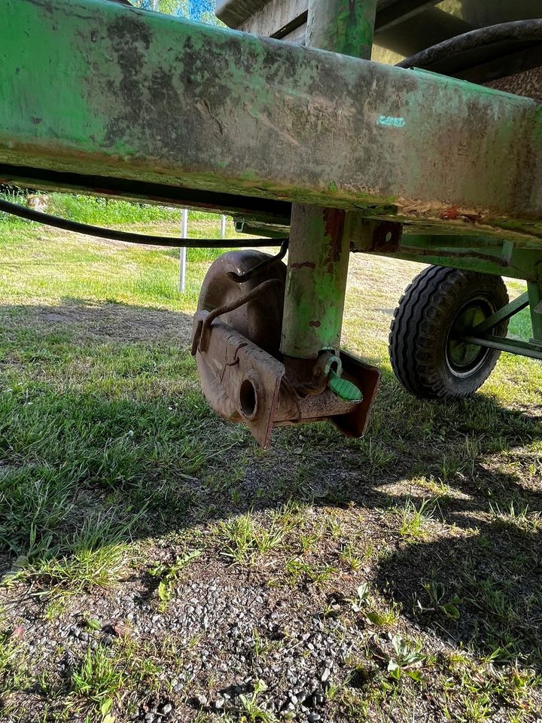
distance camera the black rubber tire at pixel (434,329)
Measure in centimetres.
Roughly 407.5 centimetres.
